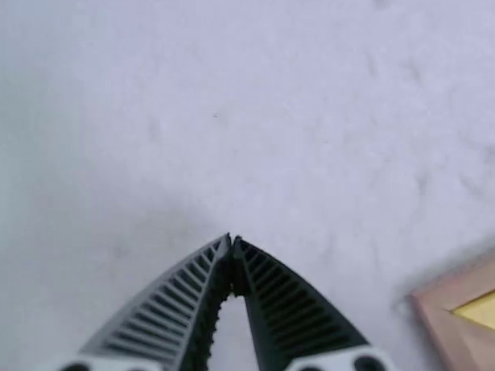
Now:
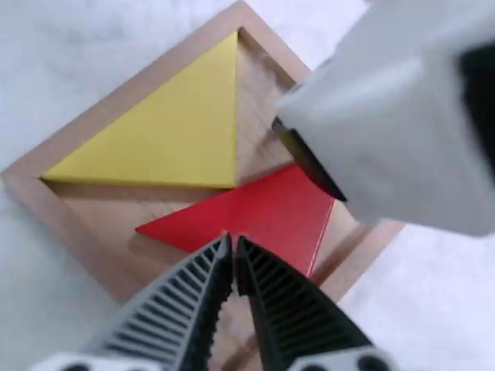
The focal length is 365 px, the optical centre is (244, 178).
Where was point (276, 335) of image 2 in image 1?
on the gripper
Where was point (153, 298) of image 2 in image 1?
on the gripper
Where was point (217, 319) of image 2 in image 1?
on the gripper
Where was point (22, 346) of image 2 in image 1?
out of view
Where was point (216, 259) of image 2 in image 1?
on the gripper
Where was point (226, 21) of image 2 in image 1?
out of view
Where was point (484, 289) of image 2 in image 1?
out of view
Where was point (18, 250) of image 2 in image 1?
[386, 340]
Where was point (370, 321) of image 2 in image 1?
out of view
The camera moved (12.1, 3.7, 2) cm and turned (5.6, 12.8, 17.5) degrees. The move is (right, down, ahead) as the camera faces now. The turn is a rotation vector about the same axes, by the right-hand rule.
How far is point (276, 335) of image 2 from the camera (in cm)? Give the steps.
Same point in image 1: it moves with the camera, so can't triangulate
Depth: about 8.9 cm
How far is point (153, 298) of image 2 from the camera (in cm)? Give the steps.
Same point in image 1: it moves with the camera, so can't triangulate
Depth: about 9.8 cm
